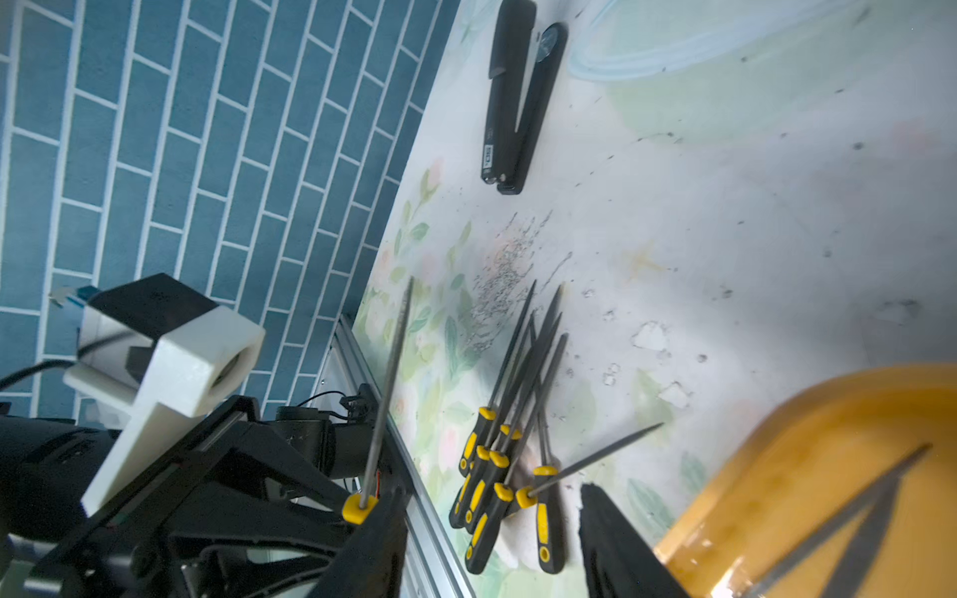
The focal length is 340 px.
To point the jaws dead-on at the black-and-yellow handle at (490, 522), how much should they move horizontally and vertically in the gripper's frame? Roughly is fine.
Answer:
To aim the arm at the black-and-yellow handle at (490, 522), jog it 0 inches right and 6 inches down.
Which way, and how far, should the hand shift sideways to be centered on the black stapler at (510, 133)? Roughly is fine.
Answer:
The left/right displacement of the black stapler relative to the tool tip is 1 inch right.
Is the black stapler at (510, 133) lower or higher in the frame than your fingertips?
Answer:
The black stapler at (510, 133) is higher in the frame.
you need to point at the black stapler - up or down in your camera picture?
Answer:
To line up on the black stapler, the camera view shows the gripper should go up.
